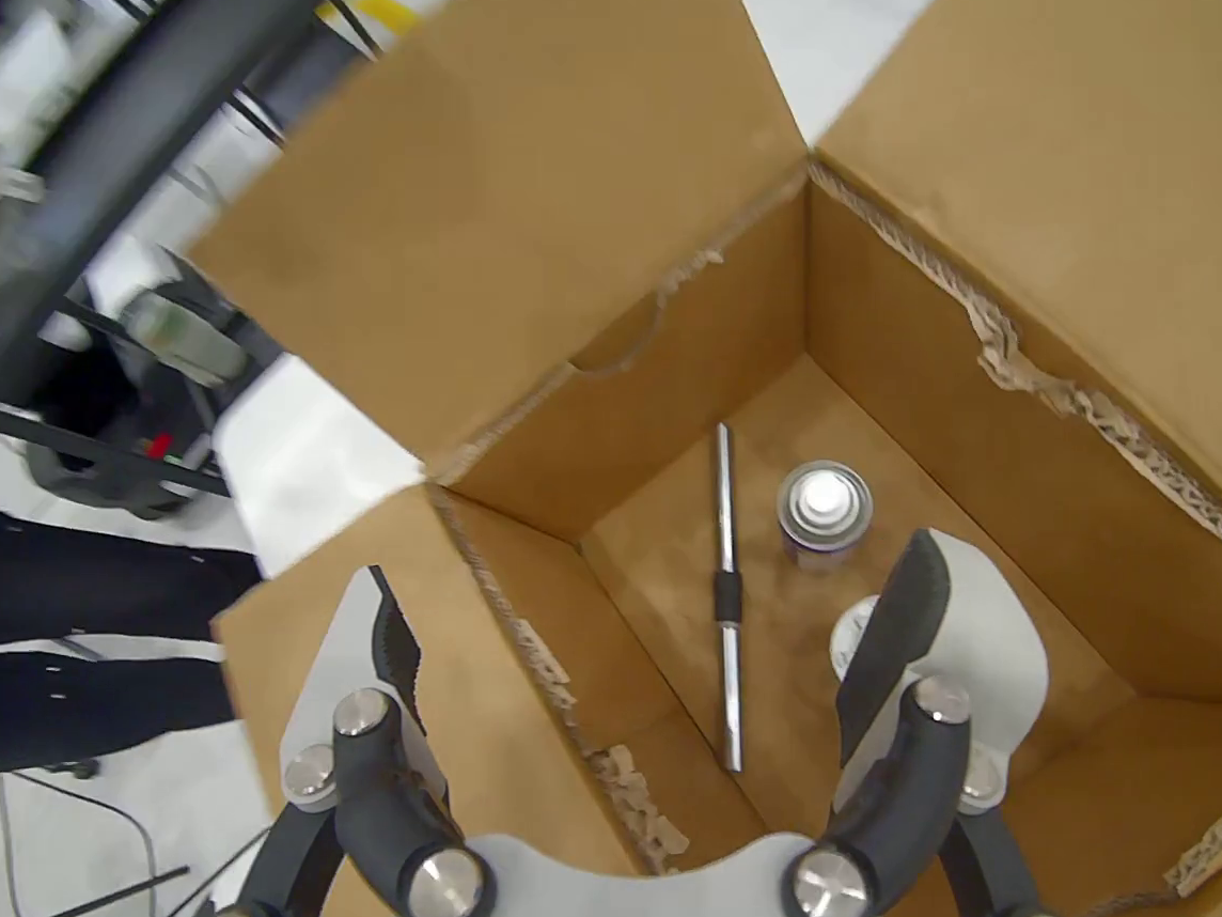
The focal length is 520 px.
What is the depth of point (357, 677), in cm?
9.2
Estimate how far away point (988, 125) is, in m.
0.191
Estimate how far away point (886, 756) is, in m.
0.078
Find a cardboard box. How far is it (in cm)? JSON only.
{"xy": [956, 400], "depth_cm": 24.4}
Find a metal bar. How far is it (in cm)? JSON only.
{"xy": [727, 603], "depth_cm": 33.1}
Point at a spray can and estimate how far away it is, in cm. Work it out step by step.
Pixel: (823, 511)
Opposite edges: (778, 515), (871, 515)
Size in pixels = 871 - 778 = 93 px
Actual size ≈ 4.5 cm
Distance from the camera = focal length · actual size / size in pixels = 520 · 4.5 / 93 = 25.2 cm
